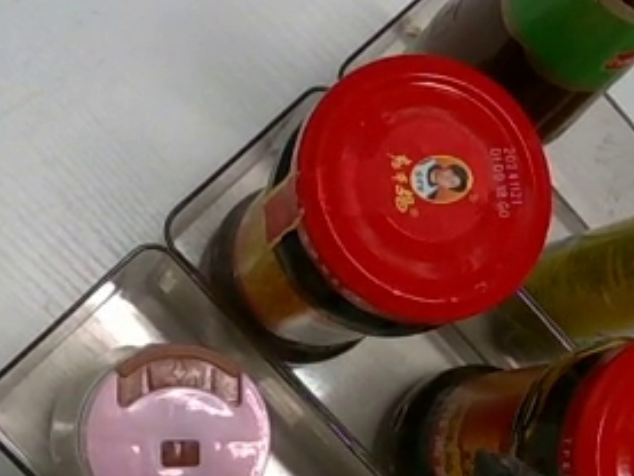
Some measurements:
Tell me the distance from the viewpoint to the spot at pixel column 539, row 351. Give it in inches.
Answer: I'd estimate 13.3 in.
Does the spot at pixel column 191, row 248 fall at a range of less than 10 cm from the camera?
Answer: No.
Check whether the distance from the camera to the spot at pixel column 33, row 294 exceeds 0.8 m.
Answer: No.
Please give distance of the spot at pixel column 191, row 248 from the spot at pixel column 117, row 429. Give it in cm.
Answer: That's roughly 10.6 cm.
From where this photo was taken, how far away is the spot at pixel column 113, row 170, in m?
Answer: 0.338 m from the camera.
